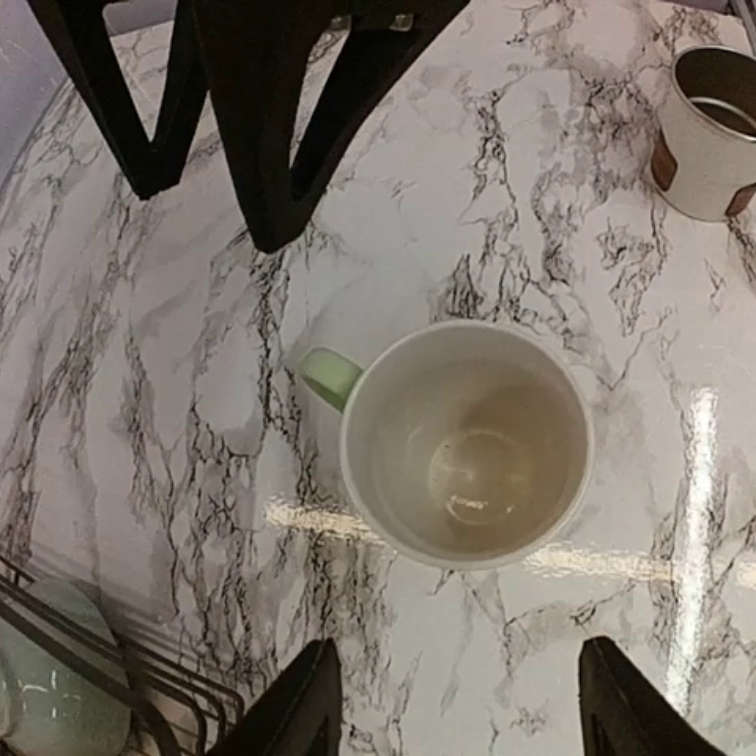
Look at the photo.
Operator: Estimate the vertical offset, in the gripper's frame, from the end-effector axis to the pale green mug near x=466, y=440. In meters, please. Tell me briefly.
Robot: Move the gripper 0.05 metres down.
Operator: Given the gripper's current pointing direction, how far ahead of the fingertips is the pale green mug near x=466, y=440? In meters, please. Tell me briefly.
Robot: The pale green mug near x=466, y=440: 0.17 metres.
